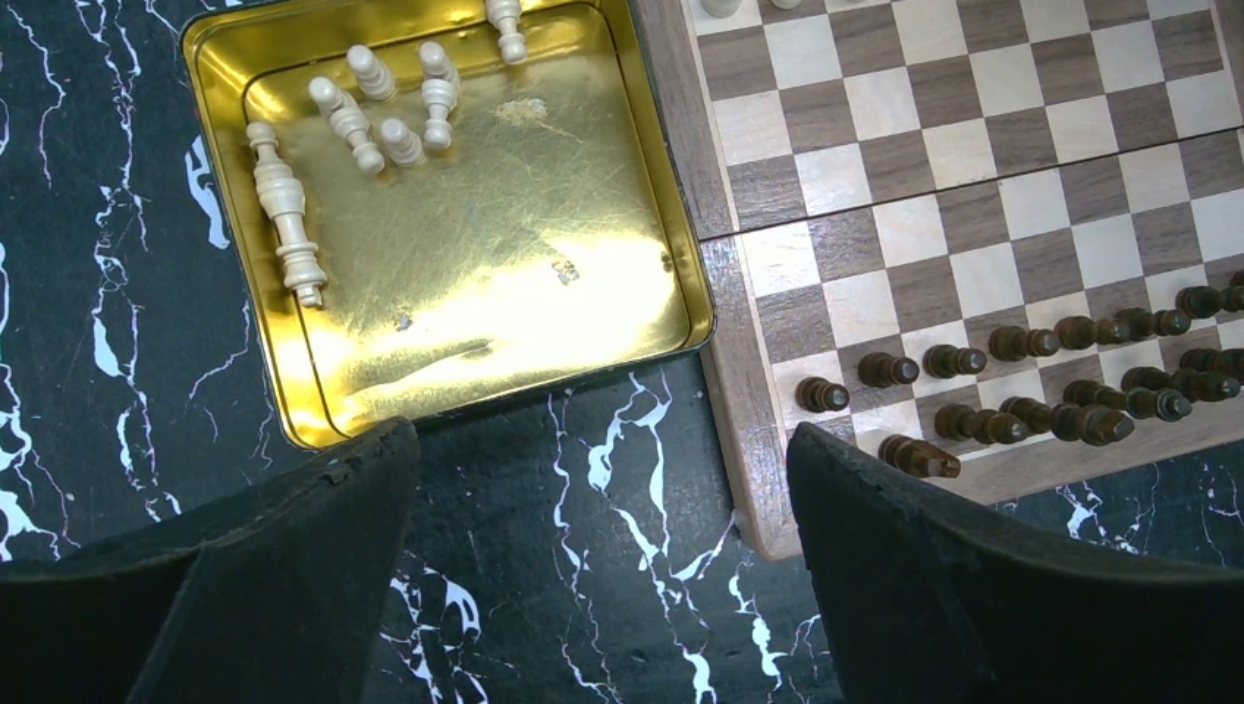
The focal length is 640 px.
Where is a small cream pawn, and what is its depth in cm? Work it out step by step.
Pixel: (373, 74)
Edges: (358, 46), (385, 100)
Apparent size = sqrt((385 - 358)^2 + (100 - 46)^2) = 60 px
Physical size ≈ 2.6 cm
Distance = focal length * physical size / apparent size = 640 * 2.6 / 60 = 27.7 cm
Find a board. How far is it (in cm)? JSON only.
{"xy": [982, 154], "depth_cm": 28.5}
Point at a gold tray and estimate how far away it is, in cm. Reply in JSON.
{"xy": [511, 263], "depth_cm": 28.8}
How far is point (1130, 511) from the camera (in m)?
0.32
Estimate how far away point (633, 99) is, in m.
0.29
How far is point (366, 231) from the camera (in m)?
0.28
